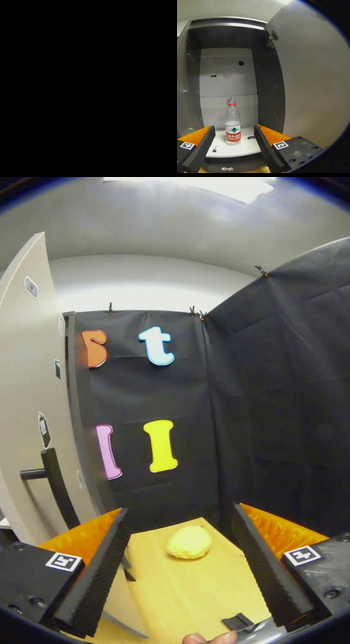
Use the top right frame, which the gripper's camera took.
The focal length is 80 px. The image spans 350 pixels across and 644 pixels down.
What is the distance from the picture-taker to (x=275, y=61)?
0.331 m

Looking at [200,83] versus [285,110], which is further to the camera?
[200,83]

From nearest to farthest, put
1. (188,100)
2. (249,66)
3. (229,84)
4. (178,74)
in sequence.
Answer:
(178,74) < (188,100) < (229,84) < (249,66)

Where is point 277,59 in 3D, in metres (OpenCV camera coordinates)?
(0.064, -0.120, 0.315)

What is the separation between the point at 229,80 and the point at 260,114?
306 millimetres

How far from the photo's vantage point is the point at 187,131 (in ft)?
0.476

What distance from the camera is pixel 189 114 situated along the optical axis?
0.198m

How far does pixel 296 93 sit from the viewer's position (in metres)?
0.249

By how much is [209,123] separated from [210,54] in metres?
0.506

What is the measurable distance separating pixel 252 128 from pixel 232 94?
281 millimetres

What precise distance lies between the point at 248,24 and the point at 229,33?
4.28 inches

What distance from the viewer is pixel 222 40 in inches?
14.08

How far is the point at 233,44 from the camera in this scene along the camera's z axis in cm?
44.4

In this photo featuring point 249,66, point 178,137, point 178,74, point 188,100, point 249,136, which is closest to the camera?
point 178,137

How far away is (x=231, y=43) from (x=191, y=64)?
283mm

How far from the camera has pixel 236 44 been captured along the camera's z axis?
0.445 m

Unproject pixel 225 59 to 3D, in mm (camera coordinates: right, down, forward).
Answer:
(-229, -199, 463)

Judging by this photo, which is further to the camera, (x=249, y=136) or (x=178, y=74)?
(x=249, y=136)

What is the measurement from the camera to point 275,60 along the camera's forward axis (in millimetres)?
327

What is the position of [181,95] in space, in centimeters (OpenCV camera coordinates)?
(-24.0, 3.1, 15.7)

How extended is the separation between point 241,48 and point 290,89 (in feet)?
1.542

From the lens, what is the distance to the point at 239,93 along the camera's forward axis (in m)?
0.480

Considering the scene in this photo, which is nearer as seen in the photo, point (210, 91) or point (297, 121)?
point (297, 121)
